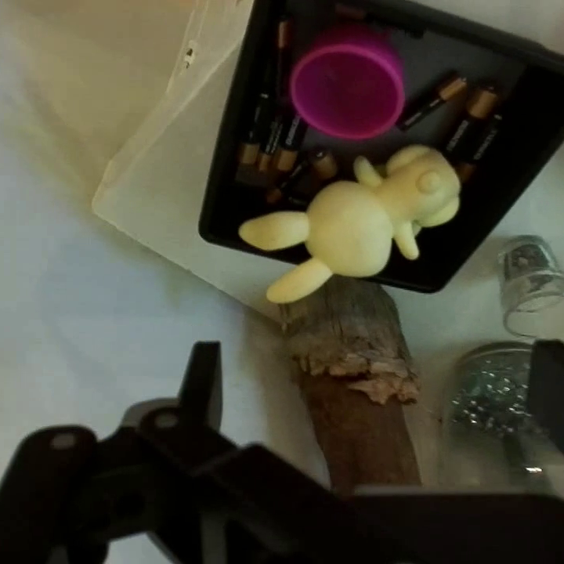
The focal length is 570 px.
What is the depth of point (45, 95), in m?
0.436
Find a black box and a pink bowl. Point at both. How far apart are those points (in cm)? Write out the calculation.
Black box: pixel (549, 106), depth: about 30.4 cm
Pink bowl: pixel (346, 90), depth: about 29.8 cm
Gap in the image plane: about 10.8 cm
Depth gap = 30.4 - 29.8 = 0.6 cm
Straight-line distance = sqrt(gap in the image plane^2 + depth gap^2) = sqrt(10.8^2 + 0.6^2) = 10.8 cm
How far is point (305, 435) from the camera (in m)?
0.482
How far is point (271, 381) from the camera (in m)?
0.480
